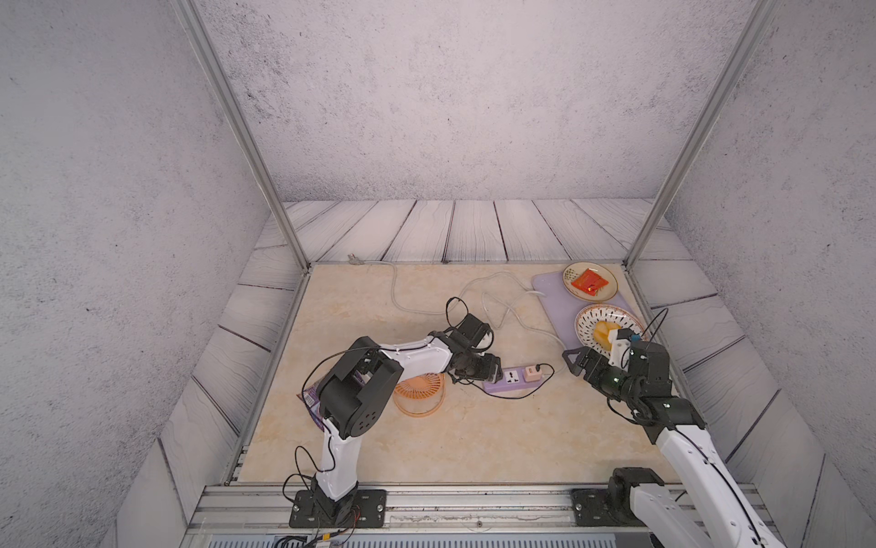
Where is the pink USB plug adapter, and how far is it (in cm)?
(530, 371), 87.9 cm
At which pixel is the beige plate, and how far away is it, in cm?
(605, 292), 113.4 cm
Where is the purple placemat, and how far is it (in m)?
(562, 308), 1.093 m
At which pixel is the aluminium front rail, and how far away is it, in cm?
(413, 508), 75.8 cm
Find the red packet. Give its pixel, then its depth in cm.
(590, 281), 114.3 cm
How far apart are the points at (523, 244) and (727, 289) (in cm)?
58.0
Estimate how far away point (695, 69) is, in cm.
81.1
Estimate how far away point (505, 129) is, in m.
0.919
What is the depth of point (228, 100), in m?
0.830
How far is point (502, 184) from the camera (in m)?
1.033
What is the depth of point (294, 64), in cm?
80.1
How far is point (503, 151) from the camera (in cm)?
95.7
